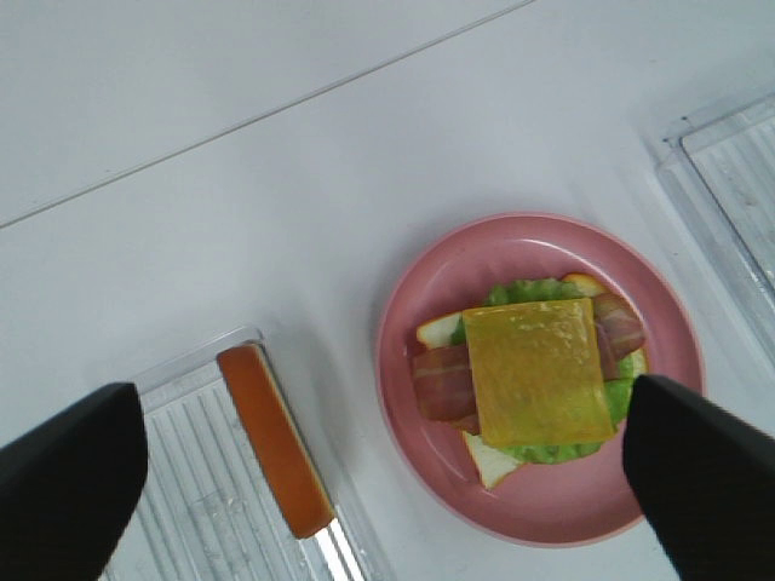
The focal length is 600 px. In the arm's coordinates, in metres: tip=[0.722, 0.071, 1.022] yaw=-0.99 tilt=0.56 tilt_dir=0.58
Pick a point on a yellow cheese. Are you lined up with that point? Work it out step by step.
Yellow cheese: pixel (534, 356)
Going straight down, the gripper lands at: (376, 397)
Offset right in the image ≈ 0.099 m
Offset up in the image ≈ 0.027 m
Image right, in the arm's axes = (cos(yaw), sin(yaw)) = (cos(-0.99), sin(-0.99)) = (0.549, -0.836)
Image up, in the arm's axes = (-sin(yaw), cos(yaw)) = (0.836, 0.549)
Move = offset right * image right + offset up * image up = 0.099 * (0.549, -0.836) + 0.027 * (0.836, 0.549) = (0.077, -0.068) m
New position = tip + move = (0.722, 0.071) + (0.077, -0.068) = (0.799, 0.003) m
Distance to move = sqrt(0.077^2 + (-0.068)^2) = 0.103 m
Lined up (within 0.02 m)? 0.103 >= 0.02, so no
